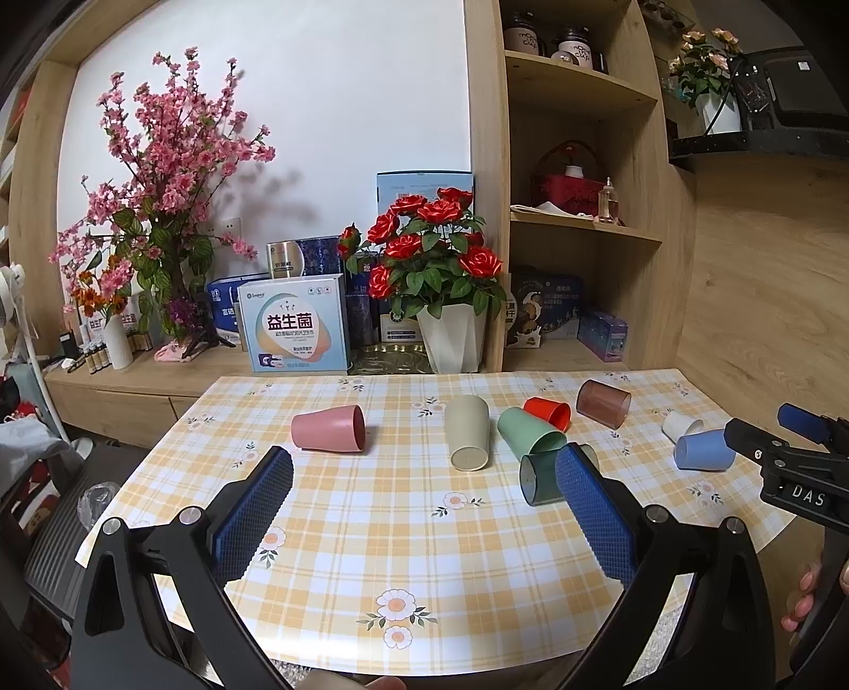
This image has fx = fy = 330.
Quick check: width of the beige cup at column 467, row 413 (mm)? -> About 62 millimeters.
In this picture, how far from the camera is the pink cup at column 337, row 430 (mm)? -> About 448 millimeters.
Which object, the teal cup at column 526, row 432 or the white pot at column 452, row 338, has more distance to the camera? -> The white pot.
